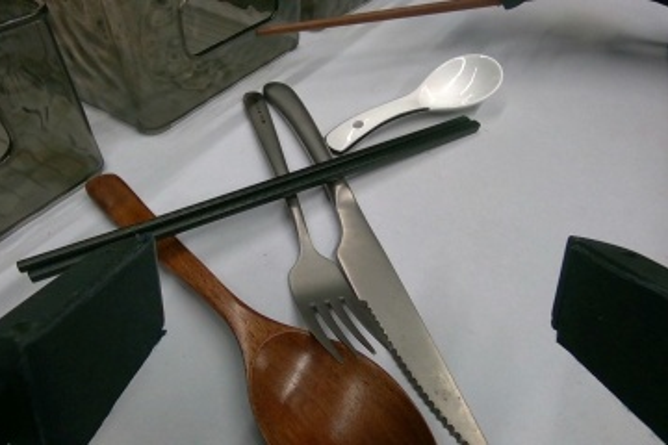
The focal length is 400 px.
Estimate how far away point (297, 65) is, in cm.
28.7
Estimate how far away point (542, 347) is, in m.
0.153
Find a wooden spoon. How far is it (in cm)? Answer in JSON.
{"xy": [325, 401], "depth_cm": 12.6}
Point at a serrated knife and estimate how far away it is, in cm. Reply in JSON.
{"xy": [366, 264], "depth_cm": 17.1}
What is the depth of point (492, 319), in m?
0.160
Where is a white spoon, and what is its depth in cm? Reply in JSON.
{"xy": [464, 80], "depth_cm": 26.2}
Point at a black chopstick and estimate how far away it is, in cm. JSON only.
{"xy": [47, 264], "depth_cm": 13.6}
